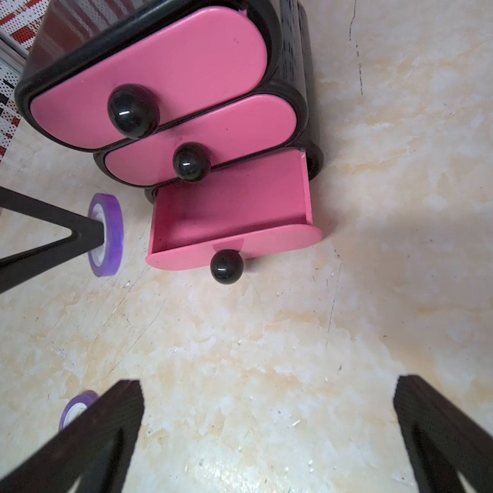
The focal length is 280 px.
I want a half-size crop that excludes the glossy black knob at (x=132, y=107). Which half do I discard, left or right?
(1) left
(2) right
1
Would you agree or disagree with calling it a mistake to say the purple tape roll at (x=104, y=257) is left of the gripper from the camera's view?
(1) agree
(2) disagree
2
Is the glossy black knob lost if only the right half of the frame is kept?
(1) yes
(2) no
1
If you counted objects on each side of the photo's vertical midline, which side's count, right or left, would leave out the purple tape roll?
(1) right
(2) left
1
